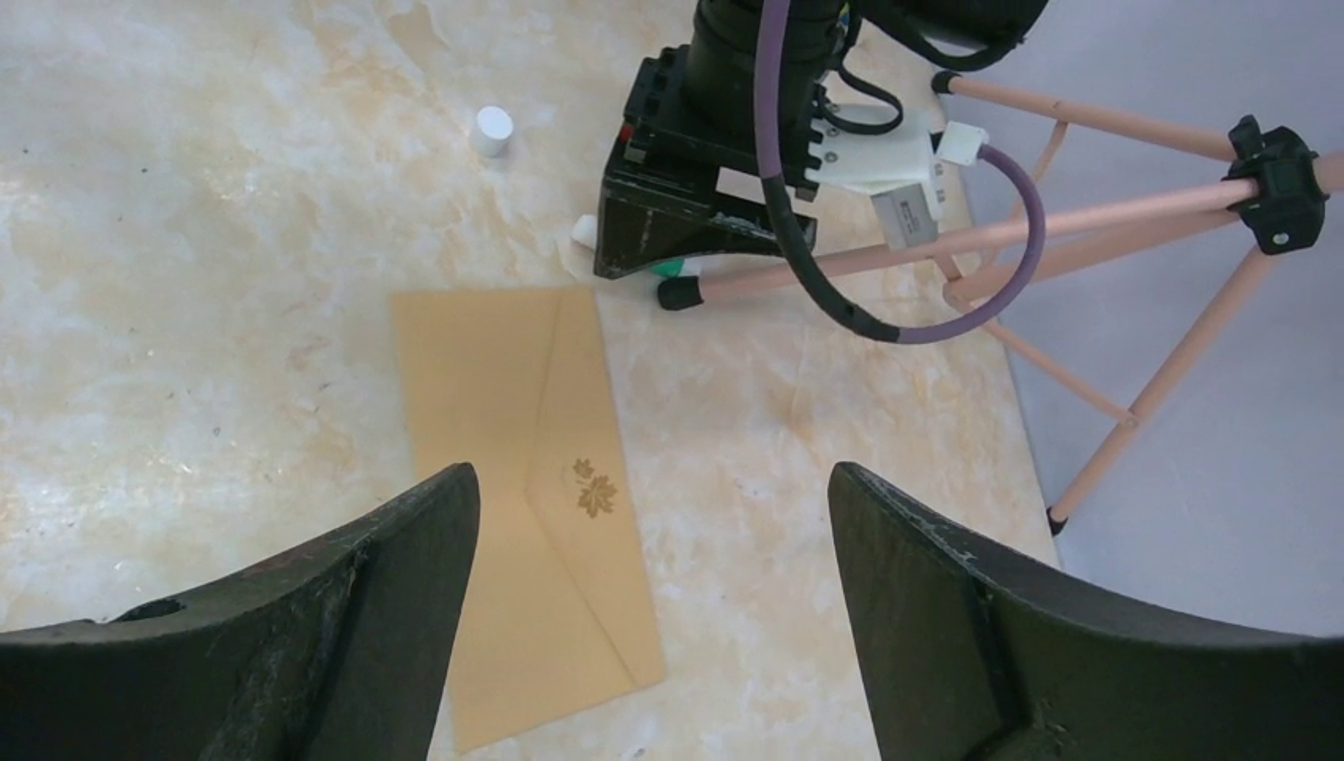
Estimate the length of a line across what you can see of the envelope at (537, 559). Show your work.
True size ≈ 21.8 cm
Opposite edges: (498, 291), (561, 715)
Apparent size = √((561 - 498)² + (715 - 291)²) = 429 px
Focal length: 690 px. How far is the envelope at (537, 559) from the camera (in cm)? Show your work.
Distance = focal length × true size / apparent size = 690 × 21.8 / 429 = 35.1 cm
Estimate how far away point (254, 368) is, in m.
0.303
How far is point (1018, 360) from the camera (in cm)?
59.7
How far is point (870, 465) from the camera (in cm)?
47.9
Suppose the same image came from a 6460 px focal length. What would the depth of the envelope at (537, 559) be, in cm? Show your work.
Distance = focal length × true size / apparent size = 6460 × 21.8 / 429 = 328.3 cm
